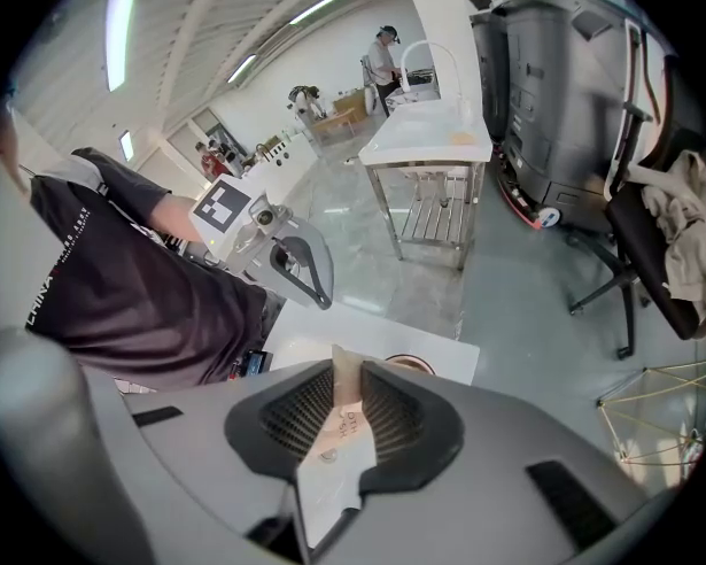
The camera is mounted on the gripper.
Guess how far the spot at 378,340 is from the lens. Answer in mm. 294 mm
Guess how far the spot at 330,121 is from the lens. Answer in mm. 2761 mm
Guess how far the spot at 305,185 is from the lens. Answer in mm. 2414 mm
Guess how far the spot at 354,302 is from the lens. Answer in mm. 1250 mm
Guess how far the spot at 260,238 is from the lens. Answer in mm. 183 mm
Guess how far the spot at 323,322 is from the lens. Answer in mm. 353 mm
